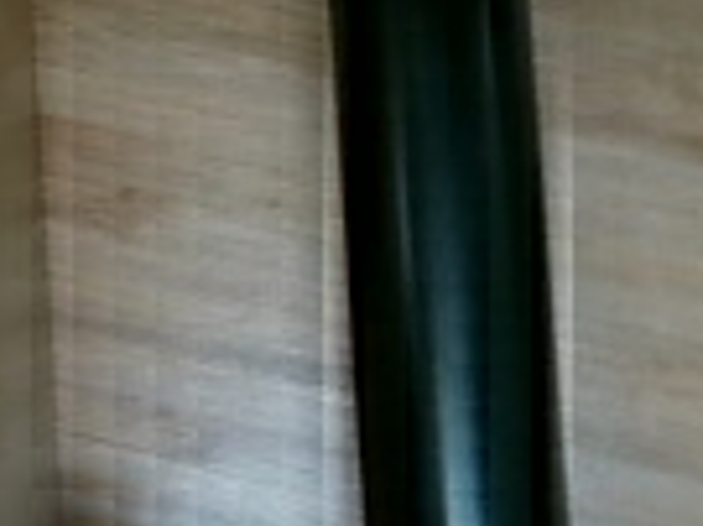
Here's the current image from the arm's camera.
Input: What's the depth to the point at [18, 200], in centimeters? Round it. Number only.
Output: 20
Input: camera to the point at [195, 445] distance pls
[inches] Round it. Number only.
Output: 9
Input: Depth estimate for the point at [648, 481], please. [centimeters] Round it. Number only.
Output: 22
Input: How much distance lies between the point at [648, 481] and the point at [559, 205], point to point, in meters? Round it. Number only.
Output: 0.04
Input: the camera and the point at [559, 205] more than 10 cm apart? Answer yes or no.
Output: yes
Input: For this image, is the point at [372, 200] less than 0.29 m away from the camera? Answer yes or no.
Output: yes
